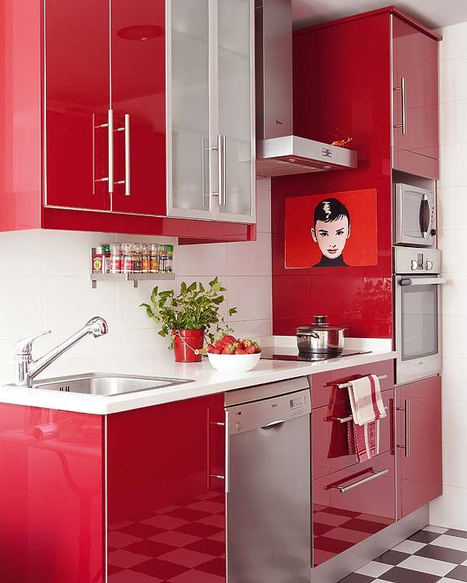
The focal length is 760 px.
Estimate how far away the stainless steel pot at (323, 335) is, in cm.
338.7
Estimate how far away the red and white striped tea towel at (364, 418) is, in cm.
323.8
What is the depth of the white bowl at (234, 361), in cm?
279.7
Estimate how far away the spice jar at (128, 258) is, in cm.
299.8
